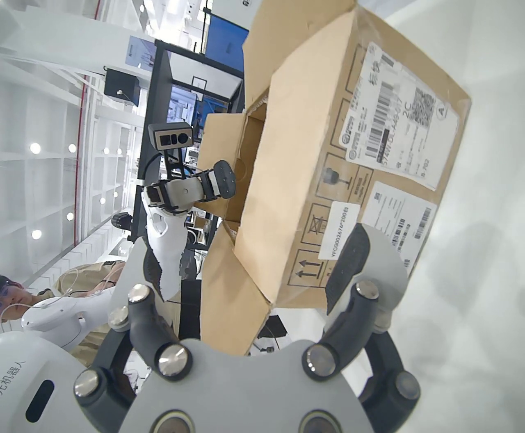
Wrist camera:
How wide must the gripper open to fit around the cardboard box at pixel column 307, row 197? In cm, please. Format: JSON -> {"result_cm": 20.3}
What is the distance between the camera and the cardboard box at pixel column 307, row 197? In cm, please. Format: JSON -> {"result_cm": 15.6}
